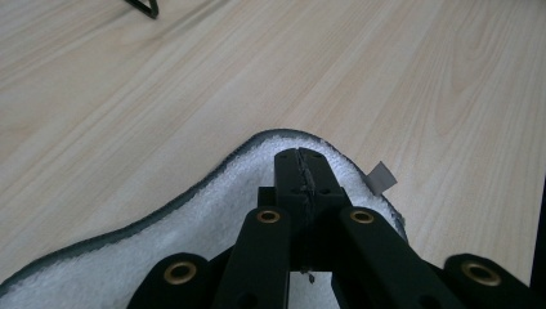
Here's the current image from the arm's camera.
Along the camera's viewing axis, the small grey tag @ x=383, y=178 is 11.0 cm out.
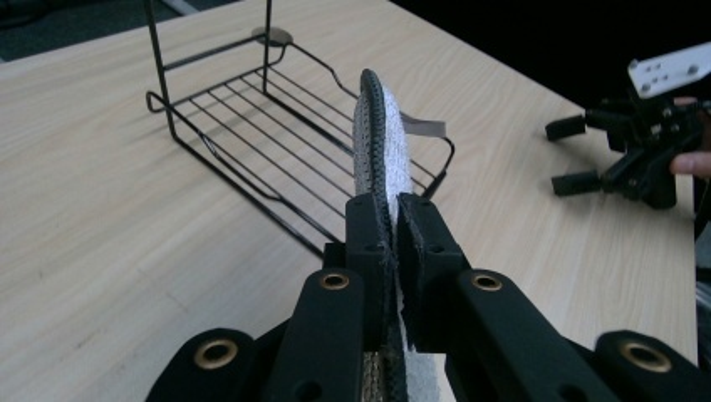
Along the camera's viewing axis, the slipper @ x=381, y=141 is 13.5 cm out.
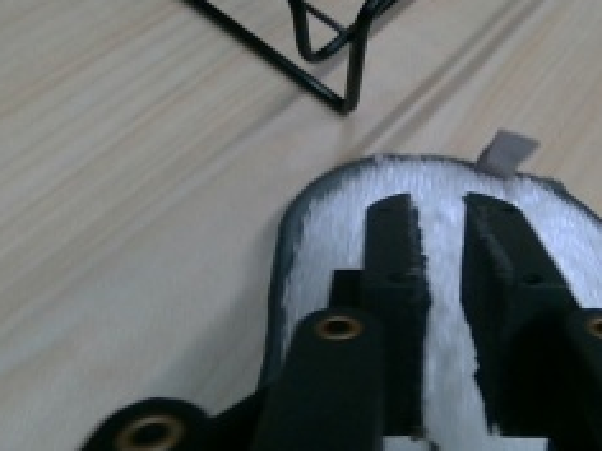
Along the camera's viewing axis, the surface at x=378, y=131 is 16.8 cm out.
